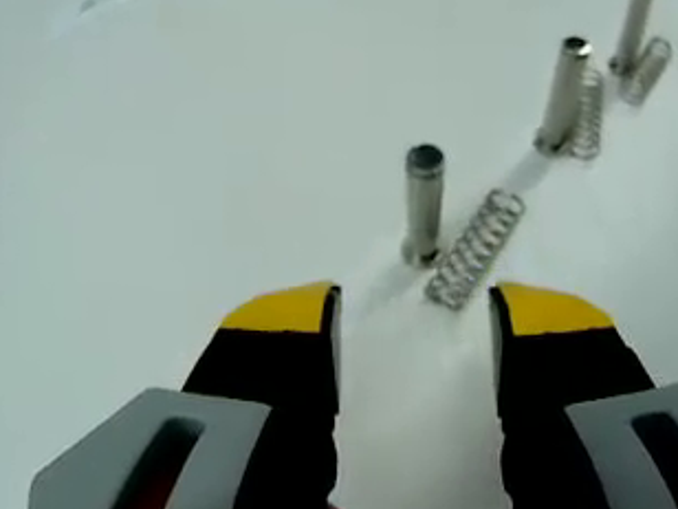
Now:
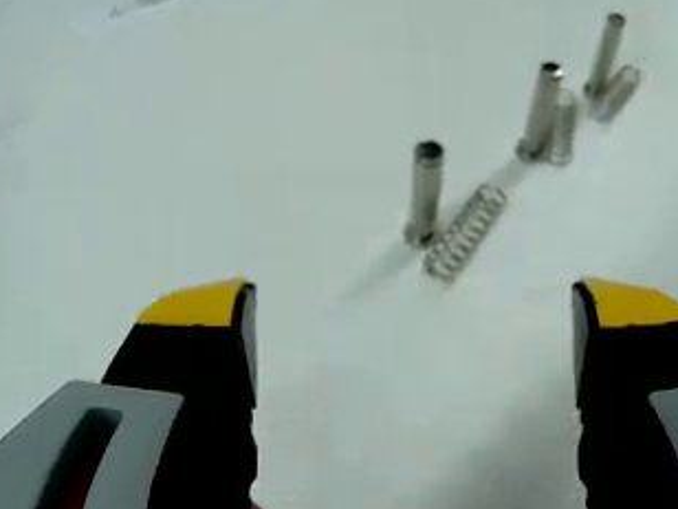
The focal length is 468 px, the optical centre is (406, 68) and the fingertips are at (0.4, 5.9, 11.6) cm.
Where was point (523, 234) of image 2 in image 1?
[543, 244]
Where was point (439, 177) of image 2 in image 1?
[439, 188]
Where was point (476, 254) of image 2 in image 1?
[490, 273]
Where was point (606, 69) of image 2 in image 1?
[635, 42]
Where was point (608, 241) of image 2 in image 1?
[638, 244]
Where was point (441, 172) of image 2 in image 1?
[441, 183]
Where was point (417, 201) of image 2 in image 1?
[415, 216]
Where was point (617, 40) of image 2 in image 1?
[646, 10]
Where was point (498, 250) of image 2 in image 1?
[516, 265]
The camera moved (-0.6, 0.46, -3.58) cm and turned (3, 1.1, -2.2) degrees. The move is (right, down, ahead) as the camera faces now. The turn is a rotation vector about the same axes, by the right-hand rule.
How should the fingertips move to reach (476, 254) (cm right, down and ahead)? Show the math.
In image 1: (490, 273)
Lens distortion: noticeable, but triangulation still works here
With the camera's turn undone = (490, 273) rotated by (-3, -1.1, 2.2) degrees = (474, 305)
Disparity in y = 305 - 254 = 51 px
Pixels from centre = 305 - 68 = 237 px
Depth = (focal length · move down - pixels from centre · move ahead) / disparity = (468 · 0.46 - 237 · (-3.58)) / 51 = (215.28 - (-848.46)) / 51 = 1063.74 / 51 = 20.9 cm
Right of the camera ≈ 3.3 cm
Down from the camera ≈ 8.8 cm
Offset = (right, down, depth) - fingertips = (3.3, 8.8, 20.9) - (0.4, 5.9, 11.6) = (2.9, 2.9, 9.3) cm
Between the fingers? no
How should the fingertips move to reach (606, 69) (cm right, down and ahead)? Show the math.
In image 1: (635, 42)
Lens distortion: too large to triangulate
Depth by eye ≈ 27.7 cm
Right of the camera ≈ 12.7 cm
Down from the camera ≈ 0.1 cm
Offset = (right, down, depth) - fingertips = (12.7, 0.1, 27.7) - (0.4, 5.9, 11.6) = (12.3, -5.8, 16.1) cm
Between the fingers? no
